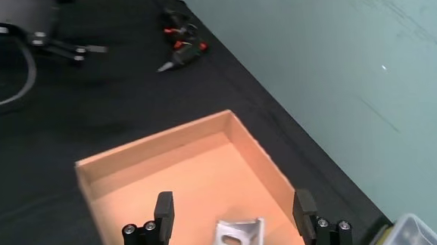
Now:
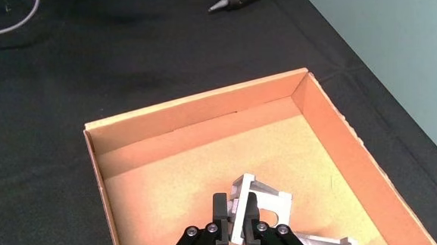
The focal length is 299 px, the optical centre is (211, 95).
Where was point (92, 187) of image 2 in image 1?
[82, 208]
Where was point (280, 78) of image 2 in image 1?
[212, 118]
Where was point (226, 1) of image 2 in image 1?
[170, 63]
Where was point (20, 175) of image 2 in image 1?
[27, 204]
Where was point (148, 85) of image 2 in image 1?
[117, 131]
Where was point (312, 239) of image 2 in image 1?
[239, 224]
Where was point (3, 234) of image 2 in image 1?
out of view
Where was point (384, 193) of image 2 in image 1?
[286, 189]
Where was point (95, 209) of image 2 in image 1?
[86, 222]
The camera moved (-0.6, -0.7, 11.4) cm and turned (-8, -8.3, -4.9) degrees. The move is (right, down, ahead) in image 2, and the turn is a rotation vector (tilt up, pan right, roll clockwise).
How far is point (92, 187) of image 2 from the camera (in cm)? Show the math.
Match in image 1: (82, 208)
Lens distortion: small
With the camera's turn undone = (82, 208) rotated by (8, 8.3, 4.9) degrees = (128, 150)
Parallax in y = 150 - 187 = -37 px
Pixels from centre = 150 - 95 = 55 px
Depth = (focal length · move down - pixels from centre · move ahead) / parallax = (299 · (-0.7) - 55 · 11.4) / (-37) = (-209.3 - 627) / (-37) = -836.3 / (-37) = 22.6 cm
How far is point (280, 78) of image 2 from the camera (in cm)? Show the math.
Match in image 1: (212, 118)
Lens distortion: small
With the camera's turn undone = (212, 118) rotated by (8, 8.3, 4.9) degrees = (255, 78)
Parallax in x = 255 - 280 = -25 px
Pixels from centre = 255 - 211 = 44 px
Depth = (focal length · move right - pixels from centre · move ahead) / parallax = (299 · (-0.6) - 44 · 11.4) / (-25) = (-179.4 - 501.6) / (-25) = -681 / (-25) = 27.2 cm
